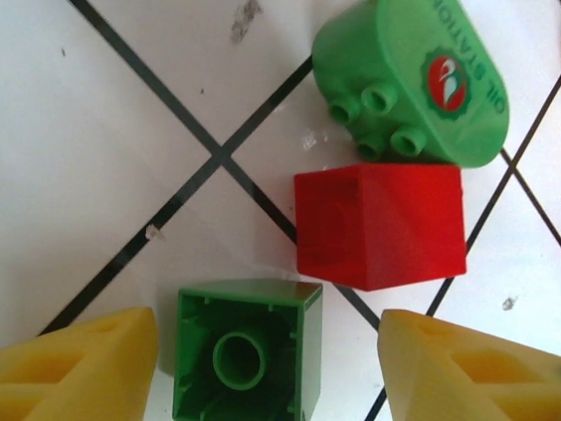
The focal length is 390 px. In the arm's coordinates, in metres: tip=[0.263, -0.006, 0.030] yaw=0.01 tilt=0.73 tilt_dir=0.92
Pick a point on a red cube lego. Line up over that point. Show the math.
Red cube lego: at (380, 225)
Going straight down, the gripper lands at: (267, 327)
Offset right in the image: about 0.026 m
Offset up in the image: about 0.025 m
Image right, in the arm's axes = (cos(yaw), sin(yaw)) = (cos(0.01), sin(0.01)) = (1.000, 0.010)
Image up, in the arm's axes = (-sin(yaw), cos(yaw)) = (-0.010, 1.000)
Move = offset right * image right + offset up * image up = 0.026 * (1.000, 0.010) + 0.025 * (-0.010, 1.000) = (0.026, 0.025) m
New position = tip + move = (0.263, -0.006) + (0.026, 0.025) = (0.289, 0.019) m
Length of the move = sqrt(0.026^2 + 0.025^2) = 0.036 m
Lined up before the move (within 0.02 m)? 0.036 >= 0.02, so no
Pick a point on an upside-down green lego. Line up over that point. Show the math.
Upside-down green lego: at (242, 359)
Going straight down, the gripper lands at: (267, 327)
Offset right in the image: about -0.005 m
Offset up in the image: about -0.007 m
Image right, in the arm's axes = (cos(yaw), sin(yaw)) = (cos(0.01), sin(0.01)) = (1.000, 0.010)
Image up, in the arm's axes = (-sin(yaw), cos(yaw)) = (-0.010, 1.000)
Move = offset right * image right + offset up * image up = -0.005 * (1.000, 0.010) + (-0.007) * (-0.010, 1.000) = (-0.005, -0.007) m
New position = tip + move = (0.263, -0.006) + (-0.005, -0.007) = (0.258, -0.013) m
Length of the move = sqrt((-0.005)^2 + (-0.007)^2) = 0.009 m
Lined up before the move (within 0.02 m)? 0.009 < 0.02, so yes
